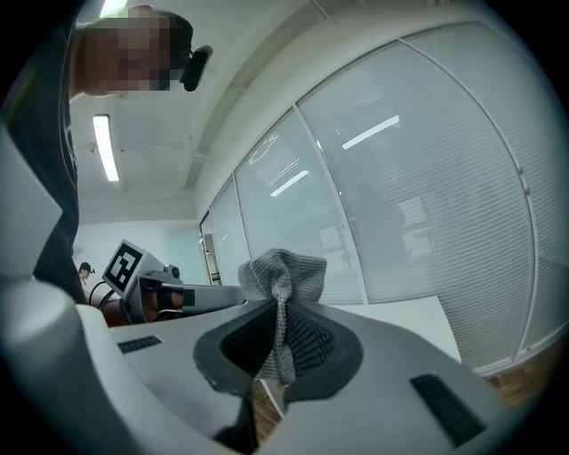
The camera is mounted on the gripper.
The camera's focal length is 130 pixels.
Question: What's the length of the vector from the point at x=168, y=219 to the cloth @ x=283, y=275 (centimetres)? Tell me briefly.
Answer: Straight-line distance, the point at x=168, y=219 to the cloth @ x=283, y=275: 340 cm.

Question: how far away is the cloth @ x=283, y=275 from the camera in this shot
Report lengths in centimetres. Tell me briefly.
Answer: The depth at the cloth @ x=283, y=275 is 11 cm.

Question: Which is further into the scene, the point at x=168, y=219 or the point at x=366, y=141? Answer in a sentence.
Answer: Of the point at x=168, y=219 and the point at x=366, y=141, the one farther from the camera is the point at x=168, y=219.

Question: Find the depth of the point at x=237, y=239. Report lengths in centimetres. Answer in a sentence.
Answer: Looking through the camera, the point at x=237, y=239 is about 160 cm away.

